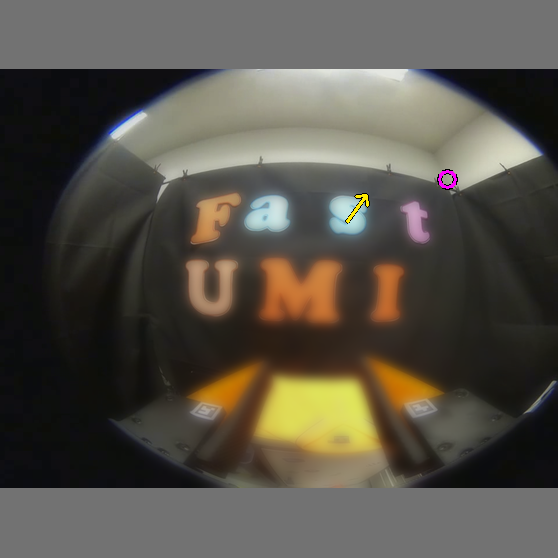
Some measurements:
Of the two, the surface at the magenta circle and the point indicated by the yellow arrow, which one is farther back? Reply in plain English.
The surface at the magenta circle is deeper.
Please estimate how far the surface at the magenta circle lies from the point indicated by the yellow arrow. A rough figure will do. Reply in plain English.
Just about 57 inches.
